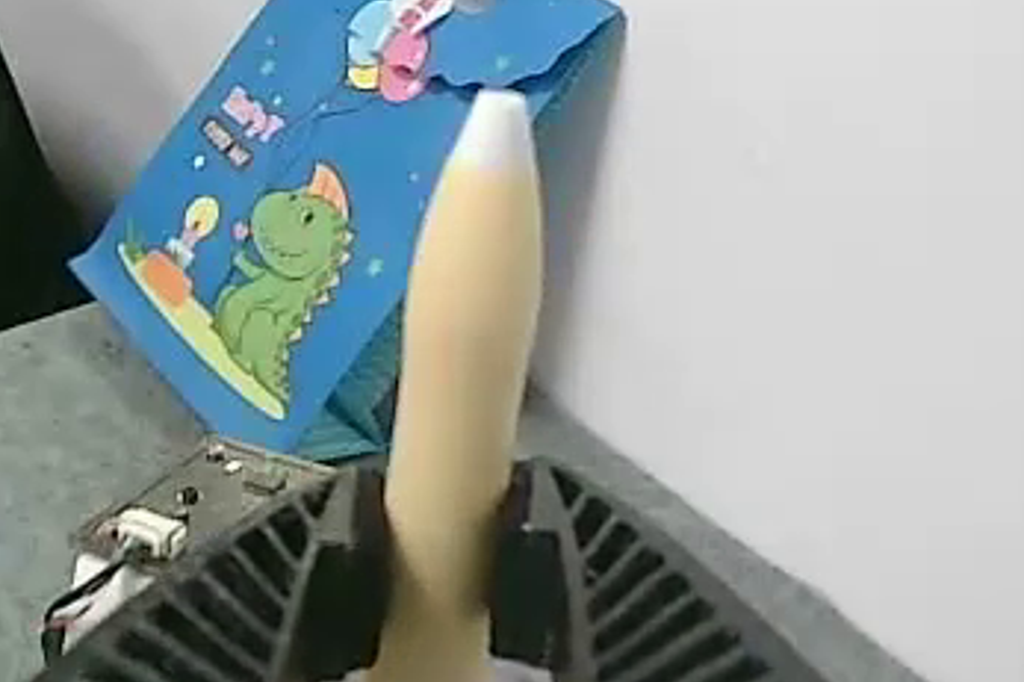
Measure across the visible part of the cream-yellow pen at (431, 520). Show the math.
Physical size ≈ 1.0 cm
Edge pixels: (383, 514), (495, 530)
Size in pixels = √((495 − 383)² + (530 − 514)²) = 113 px
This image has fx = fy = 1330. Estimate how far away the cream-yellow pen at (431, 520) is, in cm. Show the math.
Distance from the camera = focal length × physical size / size in pixels = 1330 × 1.0 / 113 = 11.8 cm
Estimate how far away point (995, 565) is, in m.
0.515
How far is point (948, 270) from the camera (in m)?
0.501
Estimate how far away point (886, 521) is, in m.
0.549
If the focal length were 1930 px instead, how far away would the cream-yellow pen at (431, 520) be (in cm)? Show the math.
Distance from the camera = focal length × physical size / size in pixels = 1930 × 1.0 / 113 = 17.1 cm
